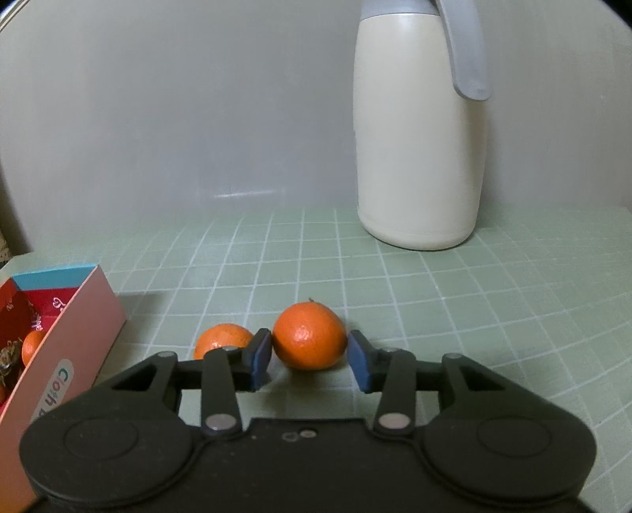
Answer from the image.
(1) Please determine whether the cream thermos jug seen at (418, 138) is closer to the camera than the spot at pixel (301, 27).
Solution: yep
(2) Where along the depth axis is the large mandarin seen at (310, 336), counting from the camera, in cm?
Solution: 13.1 centimeters from the camera.
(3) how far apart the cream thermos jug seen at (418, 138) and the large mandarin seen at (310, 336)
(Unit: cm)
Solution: The distance is about 17.0 centimeters.
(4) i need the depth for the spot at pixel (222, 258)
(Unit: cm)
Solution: The spot at pixel (222, 258) sits about 28.6 centimeters away.
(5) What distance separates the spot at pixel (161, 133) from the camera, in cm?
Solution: I'd estimate 33.3 centimeters.
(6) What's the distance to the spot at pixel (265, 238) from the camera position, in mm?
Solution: 311 millimeters.
